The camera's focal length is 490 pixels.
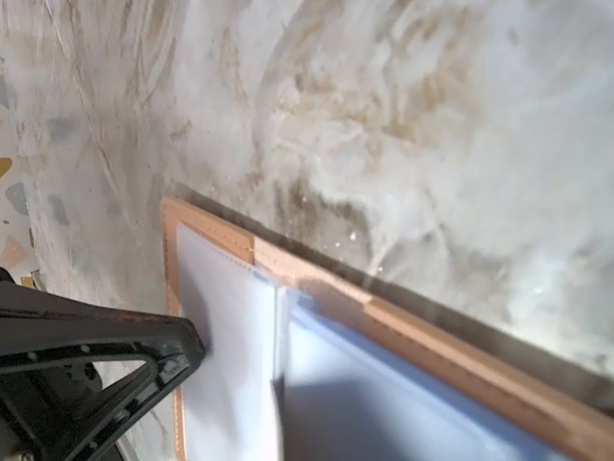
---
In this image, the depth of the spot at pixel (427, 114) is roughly eight centimetres.
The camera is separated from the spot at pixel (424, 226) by nine centimetres.
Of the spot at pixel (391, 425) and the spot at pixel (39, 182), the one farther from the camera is the spot at pixel (39, 182).
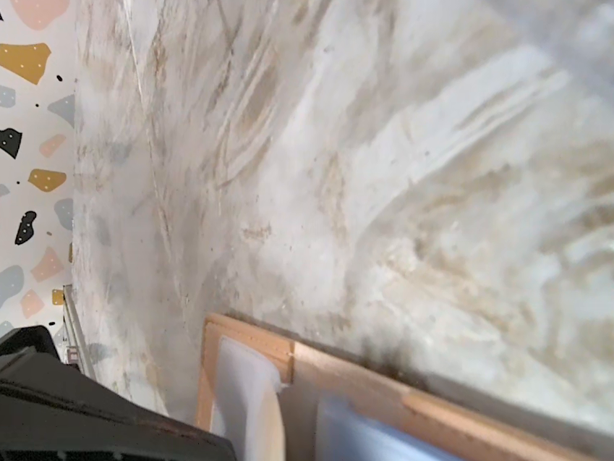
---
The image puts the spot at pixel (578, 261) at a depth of seven centimetres.
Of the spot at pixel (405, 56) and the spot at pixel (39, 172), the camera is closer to the spot at pixel (405, 56).
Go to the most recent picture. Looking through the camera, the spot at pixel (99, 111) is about thirty-nine centimetres away.
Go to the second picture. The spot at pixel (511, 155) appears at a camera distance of eight centimetres.
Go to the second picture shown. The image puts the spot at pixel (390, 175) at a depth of ten centimetres.
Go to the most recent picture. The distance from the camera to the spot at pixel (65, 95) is fifty-eight centimetres.
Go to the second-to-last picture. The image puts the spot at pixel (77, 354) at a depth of fourteen centimetres.
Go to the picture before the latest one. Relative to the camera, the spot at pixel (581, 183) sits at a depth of six centimetres.
